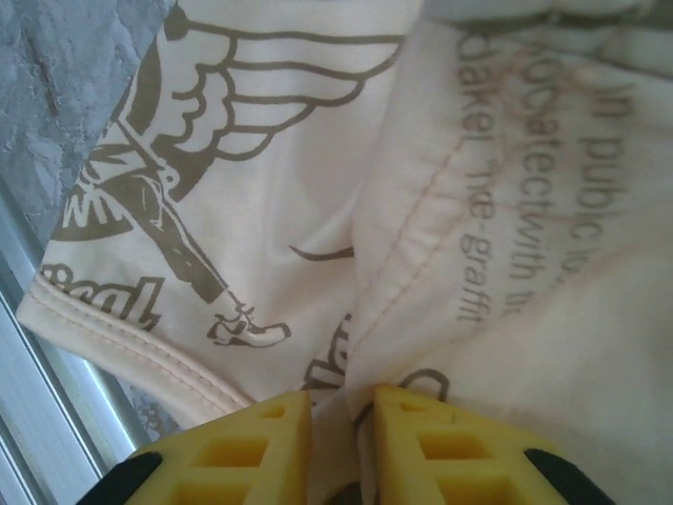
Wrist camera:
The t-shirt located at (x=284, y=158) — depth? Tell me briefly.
Depth: 4.1 inches.

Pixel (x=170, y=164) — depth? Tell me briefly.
Depth: 4.3 inches.

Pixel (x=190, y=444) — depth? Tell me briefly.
Depth: 2.7 inches.

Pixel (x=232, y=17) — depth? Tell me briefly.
Depth: 4.1 inches.

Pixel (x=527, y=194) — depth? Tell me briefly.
Depth: 2.9 inches.

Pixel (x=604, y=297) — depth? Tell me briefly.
Depth: 3.1 inches.

